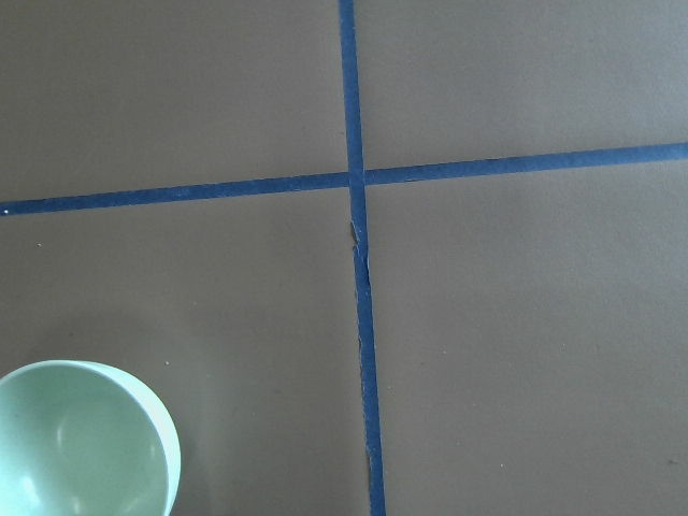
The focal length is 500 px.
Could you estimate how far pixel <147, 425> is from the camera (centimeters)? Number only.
33.7
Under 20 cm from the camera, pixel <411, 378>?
No.
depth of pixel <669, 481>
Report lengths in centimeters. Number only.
31.4
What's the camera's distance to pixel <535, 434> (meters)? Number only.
0.321
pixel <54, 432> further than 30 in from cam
No.
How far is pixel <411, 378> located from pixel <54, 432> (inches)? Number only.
9.7
